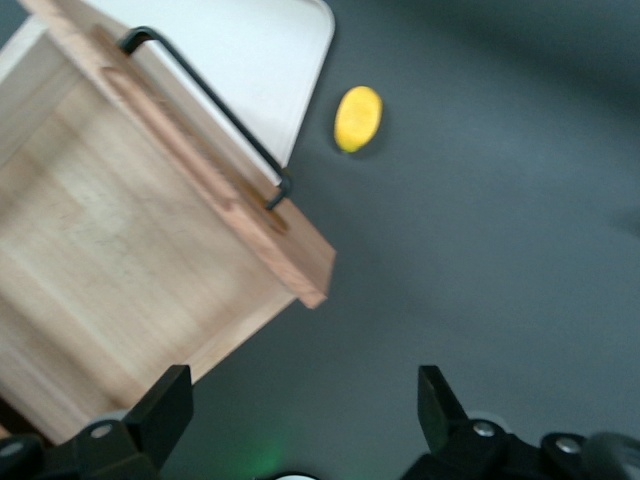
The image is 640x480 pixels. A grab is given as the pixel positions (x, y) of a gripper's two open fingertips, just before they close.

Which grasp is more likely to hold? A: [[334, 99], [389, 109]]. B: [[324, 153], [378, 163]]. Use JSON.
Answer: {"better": "A", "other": "slips"}

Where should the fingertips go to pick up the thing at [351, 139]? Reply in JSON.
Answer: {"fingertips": [[331, 116], [384, 124]]}

